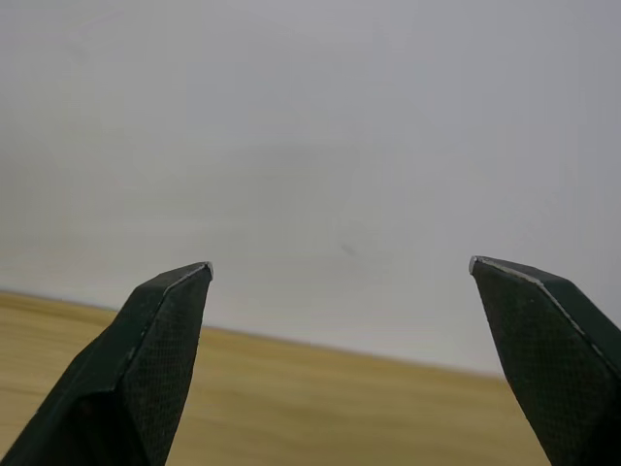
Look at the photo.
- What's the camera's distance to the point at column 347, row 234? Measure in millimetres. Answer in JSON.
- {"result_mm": 269}
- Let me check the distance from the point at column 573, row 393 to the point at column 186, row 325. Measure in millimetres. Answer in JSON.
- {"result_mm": 74}
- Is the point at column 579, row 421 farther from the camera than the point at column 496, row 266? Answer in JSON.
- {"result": false}
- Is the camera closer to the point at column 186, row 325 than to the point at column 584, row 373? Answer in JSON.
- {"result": false}
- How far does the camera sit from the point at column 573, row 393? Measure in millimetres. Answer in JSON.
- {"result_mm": 64}
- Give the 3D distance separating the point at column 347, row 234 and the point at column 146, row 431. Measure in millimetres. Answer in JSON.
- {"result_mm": 215}
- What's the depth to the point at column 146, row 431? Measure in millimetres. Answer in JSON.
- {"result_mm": 63}
